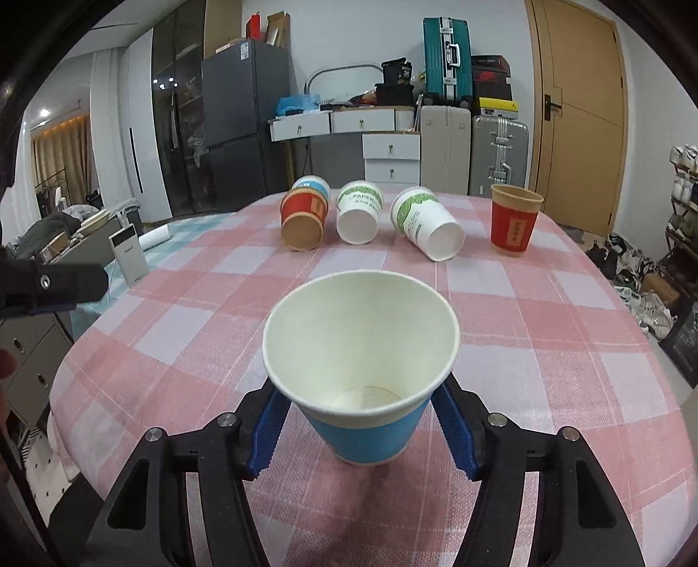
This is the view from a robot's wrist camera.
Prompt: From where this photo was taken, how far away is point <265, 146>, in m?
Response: It's roughly 1.592 m from the lens.

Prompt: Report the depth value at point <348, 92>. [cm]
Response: Roughly 159.6 cm from the viewpoint.

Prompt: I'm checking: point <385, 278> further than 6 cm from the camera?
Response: yes

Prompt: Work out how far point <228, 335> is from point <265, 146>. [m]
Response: They're about 1.856 m apart.

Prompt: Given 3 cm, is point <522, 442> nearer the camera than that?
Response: no

